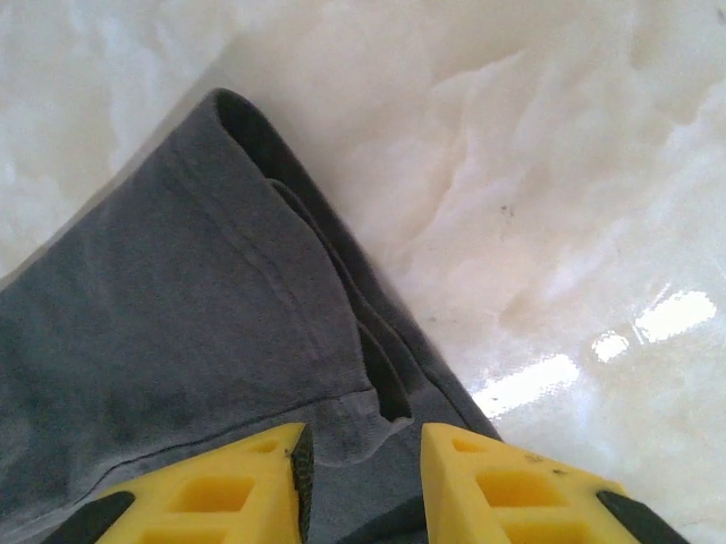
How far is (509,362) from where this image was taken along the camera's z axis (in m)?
0.14

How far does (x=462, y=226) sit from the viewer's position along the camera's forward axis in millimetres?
126

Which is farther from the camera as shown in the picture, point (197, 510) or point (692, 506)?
point (692, 506)

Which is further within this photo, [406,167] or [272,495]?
[406,167]

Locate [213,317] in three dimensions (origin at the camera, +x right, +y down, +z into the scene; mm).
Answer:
(-48, 13, 143)

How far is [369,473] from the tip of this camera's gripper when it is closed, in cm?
7.5

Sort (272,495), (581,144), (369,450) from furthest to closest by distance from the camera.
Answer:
(369,450), (581,144), (272,495)

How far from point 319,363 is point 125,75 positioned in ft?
0.35

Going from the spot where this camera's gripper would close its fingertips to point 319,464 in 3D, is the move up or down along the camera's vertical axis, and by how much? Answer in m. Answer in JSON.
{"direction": "down", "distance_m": 0.028}

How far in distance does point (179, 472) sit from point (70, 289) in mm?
117

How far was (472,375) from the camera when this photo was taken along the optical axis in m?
0.14

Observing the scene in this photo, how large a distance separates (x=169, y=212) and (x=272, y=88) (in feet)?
0.15

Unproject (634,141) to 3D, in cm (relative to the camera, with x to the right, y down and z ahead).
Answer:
(6.8, -3.4, 11.0)

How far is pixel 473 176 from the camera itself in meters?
0.12

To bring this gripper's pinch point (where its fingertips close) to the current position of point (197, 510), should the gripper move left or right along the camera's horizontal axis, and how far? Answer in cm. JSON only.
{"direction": "left", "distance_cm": 2.7}

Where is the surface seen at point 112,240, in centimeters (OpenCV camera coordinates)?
(-8.0, -1.2, 14.2)

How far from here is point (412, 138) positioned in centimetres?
12.2

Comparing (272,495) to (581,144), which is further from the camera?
(581,144)

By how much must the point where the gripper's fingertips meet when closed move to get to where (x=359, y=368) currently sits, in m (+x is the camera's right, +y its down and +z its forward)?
(-0.002, -0.008, 0.040)

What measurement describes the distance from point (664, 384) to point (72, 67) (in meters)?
0.20

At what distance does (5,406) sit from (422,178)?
18.8 centimetres

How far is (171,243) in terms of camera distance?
136 mm

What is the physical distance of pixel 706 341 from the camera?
122mm

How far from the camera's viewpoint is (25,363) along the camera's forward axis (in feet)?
0.56

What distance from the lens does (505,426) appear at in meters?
0.14

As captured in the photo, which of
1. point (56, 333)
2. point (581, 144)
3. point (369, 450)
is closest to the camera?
point (581, 144)

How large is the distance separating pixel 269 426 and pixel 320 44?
119 millimetres
